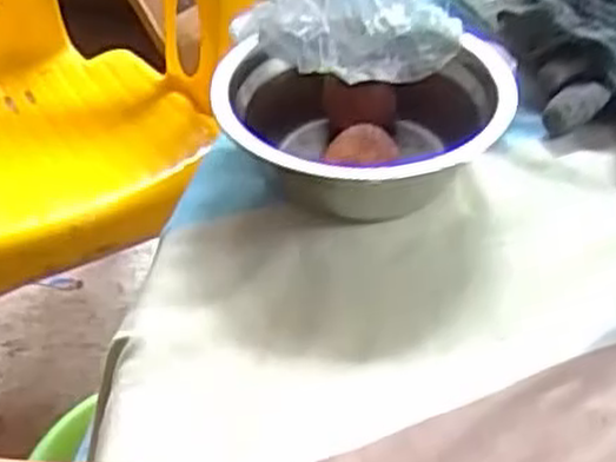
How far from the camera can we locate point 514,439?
32.5 cm

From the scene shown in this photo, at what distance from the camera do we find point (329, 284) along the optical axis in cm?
39.1

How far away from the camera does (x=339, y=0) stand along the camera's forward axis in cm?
46.7

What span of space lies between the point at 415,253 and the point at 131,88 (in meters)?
0.99

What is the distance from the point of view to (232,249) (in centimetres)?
41.1

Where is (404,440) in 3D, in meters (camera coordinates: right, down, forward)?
(0.035, 0.075, 0.327)

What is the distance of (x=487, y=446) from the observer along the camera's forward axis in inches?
12.75

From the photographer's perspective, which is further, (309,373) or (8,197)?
(8,197)

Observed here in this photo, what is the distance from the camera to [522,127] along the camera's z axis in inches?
18.42

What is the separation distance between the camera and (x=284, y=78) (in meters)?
0.47

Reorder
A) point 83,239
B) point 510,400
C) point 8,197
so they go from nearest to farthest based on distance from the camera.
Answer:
point 510,400 → point 83,239 → point 8,197

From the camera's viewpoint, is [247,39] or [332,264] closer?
[332,264]

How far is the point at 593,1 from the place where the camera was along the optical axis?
1.689 feet

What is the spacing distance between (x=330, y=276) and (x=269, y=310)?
3.2 centimetres

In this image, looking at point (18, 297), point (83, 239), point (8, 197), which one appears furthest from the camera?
point (18, 297)

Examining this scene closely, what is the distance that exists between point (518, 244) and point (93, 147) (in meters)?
0.93

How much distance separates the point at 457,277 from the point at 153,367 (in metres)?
0.13

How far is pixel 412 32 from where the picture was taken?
0.45 meters

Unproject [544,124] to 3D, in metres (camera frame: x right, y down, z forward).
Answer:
(0.121, -0.054, 0.463)

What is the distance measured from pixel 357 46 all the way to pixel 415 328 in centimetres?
16.5

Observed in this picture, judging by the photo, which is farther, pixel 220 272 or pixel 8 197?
pixel 8 197

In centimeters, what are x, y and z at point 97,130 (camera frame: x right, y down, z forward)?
(-29.1, -13.9, 127.7)

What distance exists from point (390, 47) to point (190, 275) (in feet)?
0.49
